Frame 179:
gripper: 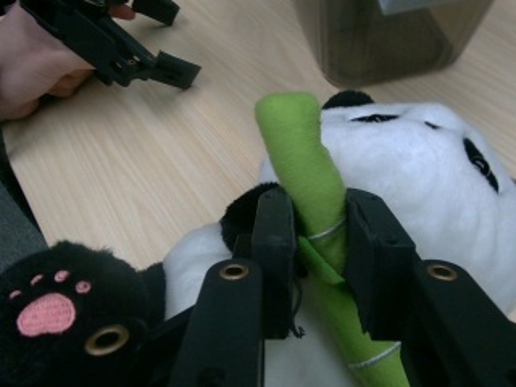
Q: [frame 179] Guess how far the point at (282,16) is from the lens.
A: approximately 0.353 m
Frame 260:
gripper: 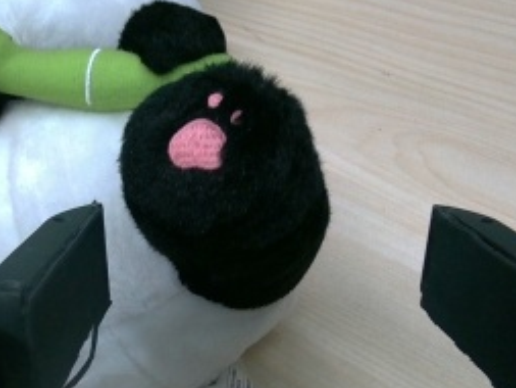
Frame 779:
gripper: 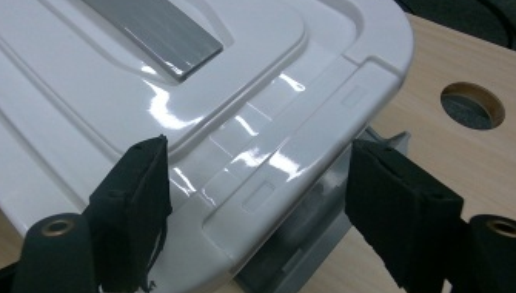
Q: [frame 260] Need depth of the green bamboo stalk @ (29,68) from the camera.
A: approximately 0.130 m
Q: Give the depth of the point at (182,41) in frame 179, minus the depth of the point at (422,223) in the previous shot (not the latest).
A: 0.134 m
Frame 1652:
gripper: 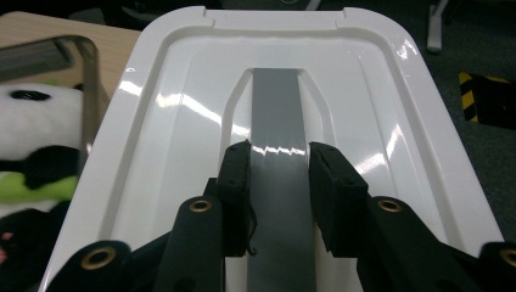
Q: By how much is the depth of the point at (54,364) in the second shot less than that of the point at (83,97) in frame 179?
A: 0.269 m
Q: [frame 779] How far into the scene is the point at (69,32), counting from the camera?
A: approximately 0.175 m
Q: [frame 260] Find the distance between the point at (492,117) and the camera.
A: approximately 0.251 m
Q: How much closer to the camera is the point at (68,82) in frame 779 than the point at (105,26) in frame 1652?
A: 0.339 m
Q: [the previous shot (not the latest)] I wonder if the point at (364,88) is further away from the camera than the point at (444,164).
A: no
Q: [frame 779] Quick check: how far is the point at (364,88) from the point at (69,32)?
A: approximately 0.157 m
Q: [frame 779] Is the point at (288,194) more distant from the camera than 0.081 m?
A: yes
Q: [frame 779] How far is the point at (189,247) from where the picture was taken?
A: approximately 0.099 m
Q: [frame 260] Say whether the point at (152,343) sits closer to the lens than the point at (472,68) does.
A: yes
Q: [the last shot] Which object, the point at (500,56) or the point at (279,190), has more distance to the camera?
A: the point at (500,56)
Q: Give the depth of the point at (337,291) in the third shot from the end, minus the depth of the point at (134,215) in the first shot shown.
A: -0.064 m
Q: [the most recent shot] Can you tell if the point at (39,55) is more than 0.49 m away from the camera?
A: no
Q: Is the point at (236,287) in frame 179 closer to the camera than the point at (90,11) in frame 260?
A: yes
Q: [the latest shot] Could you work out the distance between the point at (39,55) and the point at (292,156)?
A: approximately 0.287 m
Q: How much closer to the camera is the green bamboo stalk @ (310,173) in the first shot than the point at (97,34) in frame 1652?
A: 0.386 m
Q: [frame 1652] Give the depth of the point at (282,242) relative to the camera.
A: approximately 0.083 m
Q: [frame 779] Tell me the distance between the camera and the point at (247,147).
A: approximately 0.129 m
